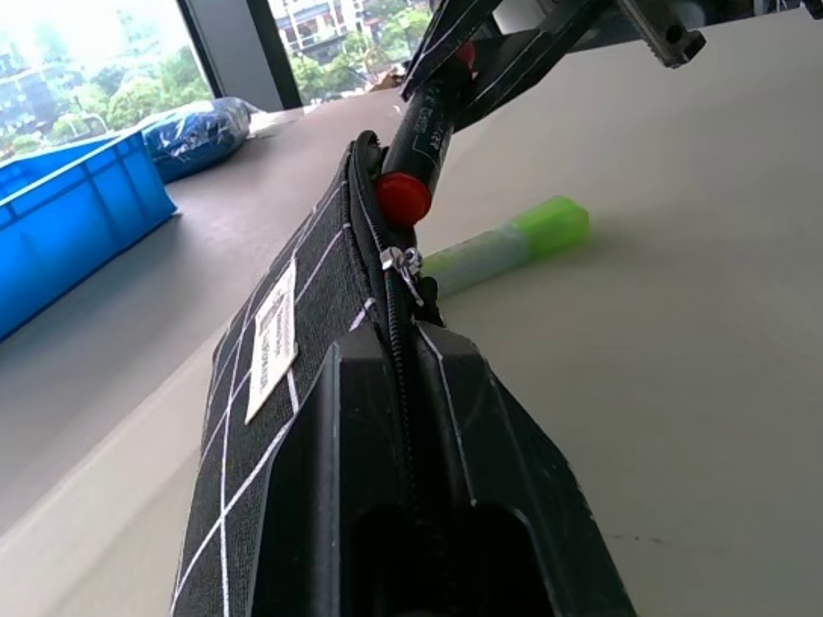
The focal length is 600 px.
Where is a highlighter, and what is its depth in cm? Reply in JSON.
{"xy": [512, 241], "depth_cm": 28.0}
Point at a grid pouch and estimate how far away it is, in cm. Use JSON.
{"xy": [300, 351], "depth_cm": 14.5}
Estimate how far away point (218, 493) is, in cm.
14.6
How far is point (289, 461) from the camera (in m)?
0.068
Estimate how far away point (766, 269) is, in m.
0.227
